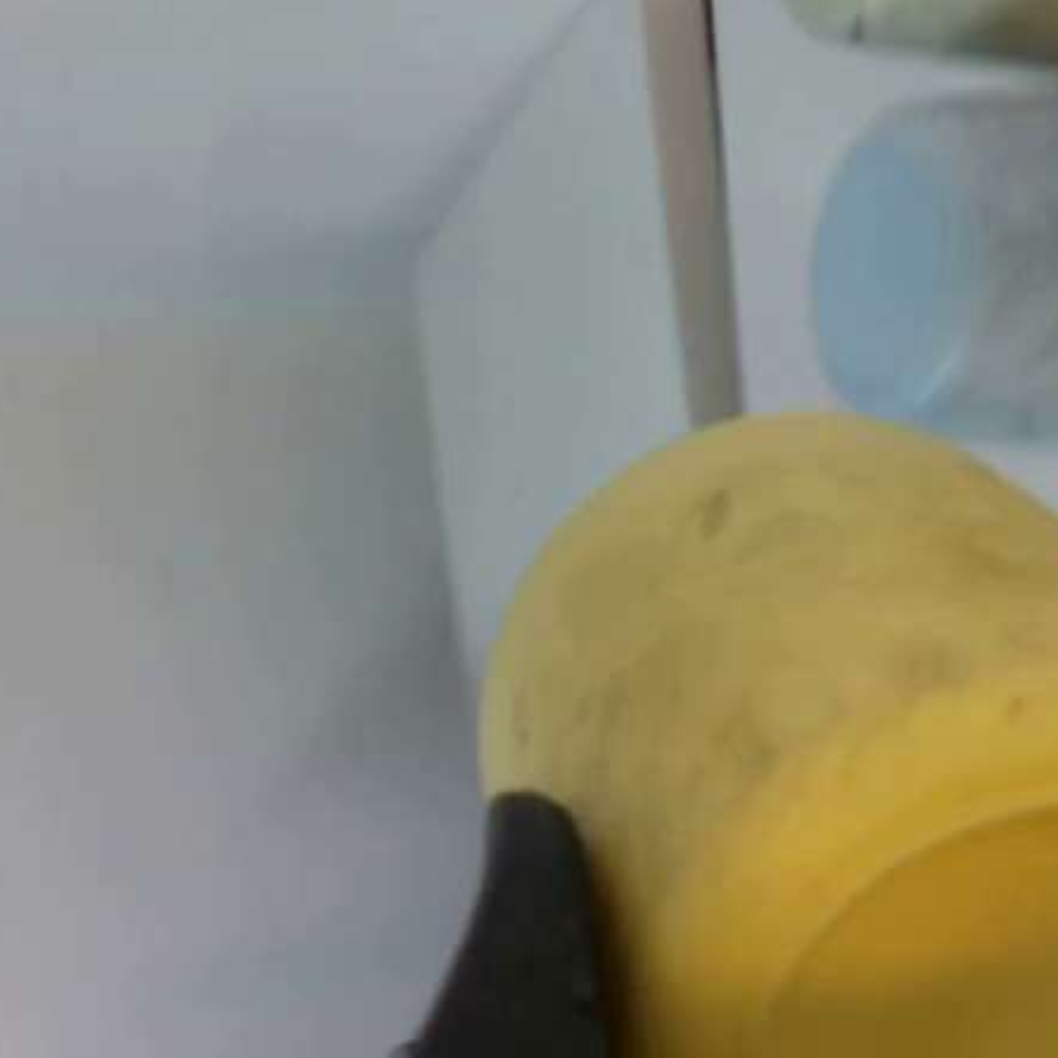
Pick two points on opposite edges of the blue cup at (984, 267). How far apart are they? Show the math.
Real size ~ 5.7 cm
Edge pixels: (984, 96), (984, 440)
Apparent size = 440 - 96 = 344 px
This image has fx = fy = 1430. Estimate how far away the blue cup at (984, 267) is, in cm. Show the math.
Distance = focal length * real size / apparent size = 1430 * 5.7 / 344 = 23.7 cm
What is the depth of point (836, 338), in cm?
26.4
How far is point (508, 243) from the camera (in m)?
0.993
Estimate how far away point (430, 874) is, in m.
1.235
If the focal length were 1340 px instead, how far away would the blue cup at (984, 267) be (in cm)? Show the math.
Distance = focal length * real size / apparent size = 1340 * 5.7 / 344 = 22.2 cm
